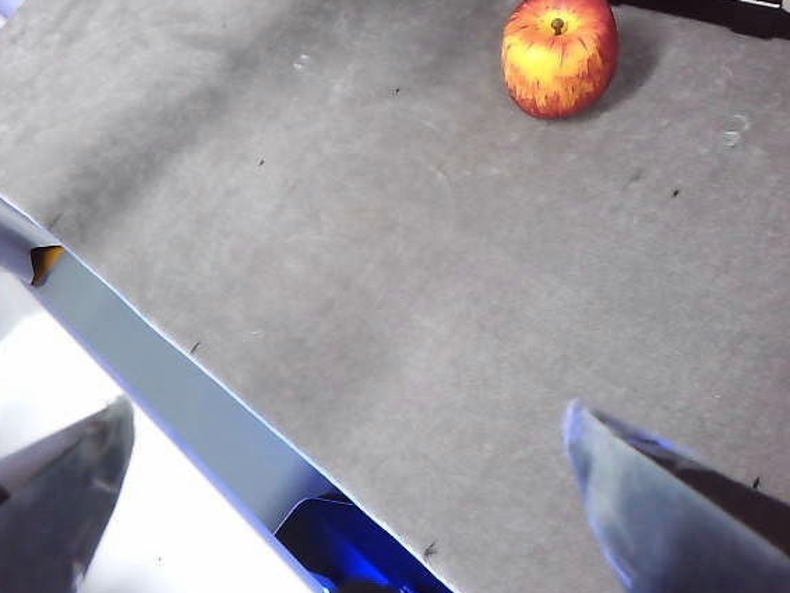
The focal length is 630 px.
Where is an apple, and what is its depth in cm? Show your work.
Location: (560, 49)
Endpoints: (501, 50), (617, 50)
Size in the image = 617 − 501 = 116 px
Real size ≈ 6.7 cm
Depth = focal length × real size ÷ size in the image = 630 × 6.7 ÷ 116 = 36.4 cm
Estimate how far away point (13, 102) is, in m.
0.675
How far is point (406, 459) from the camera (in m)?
0.364
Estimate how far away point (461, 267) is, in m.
0.401
